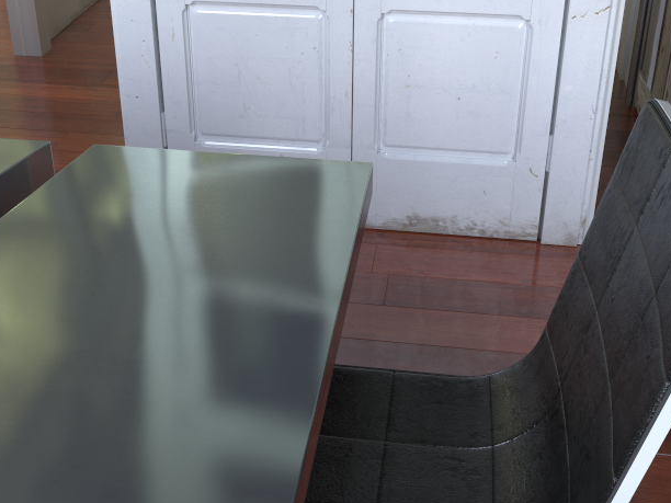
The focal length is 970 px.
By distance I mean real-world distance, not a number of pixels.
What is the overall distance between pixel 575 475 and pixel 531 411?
0.73ft

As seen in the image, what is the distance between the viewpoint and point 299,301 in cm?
124

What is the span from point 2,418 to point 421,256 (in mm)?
1649

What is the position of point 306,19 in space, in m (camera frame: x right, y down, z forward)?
(-0.07, -0.59, 2.42)

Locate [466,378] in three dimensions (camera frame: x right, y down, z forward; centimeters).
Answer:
(19, 18, 142)

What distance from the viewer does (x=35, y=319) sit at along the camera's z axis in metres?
1.21

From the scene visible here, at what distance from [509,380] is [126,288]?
0.54 m

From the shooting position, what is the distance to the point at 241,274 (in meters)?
1.30

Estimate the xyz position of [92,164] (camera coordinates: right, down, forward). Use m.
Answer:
(-0.40, -0.14, 1.57)

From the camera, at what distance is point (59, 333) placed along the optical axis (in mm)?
1184

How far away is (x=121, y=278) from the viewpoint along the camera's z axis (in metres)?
1.29

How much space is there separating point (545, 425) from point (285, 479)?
415 millimetres

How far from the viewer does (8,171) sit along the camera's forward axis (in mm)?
1560

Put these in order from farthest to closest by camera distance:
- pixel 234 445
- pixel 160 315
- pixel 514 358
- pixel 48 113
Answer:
pixel 48 113 > pixel 514 358 > pixel 160 315 > pixel 234 445

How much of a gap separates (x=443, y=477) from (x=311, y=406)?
11.1 inches

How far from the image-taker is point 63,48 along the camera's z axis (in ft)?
13.0

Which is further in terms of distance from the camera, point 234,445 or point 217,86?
point 217,86

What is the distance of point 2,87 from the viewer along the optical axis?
3594mm

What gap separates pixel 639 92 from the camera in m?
3.34

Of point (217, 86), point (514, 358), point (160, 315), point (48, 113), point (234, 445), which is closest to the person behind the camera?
point (234, 445)

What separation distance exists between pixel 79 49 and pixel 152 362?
3.08m

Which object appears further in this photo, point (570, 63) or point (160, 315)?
point (570, 63)

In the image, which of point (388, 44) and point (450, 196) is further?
point (450, 196)
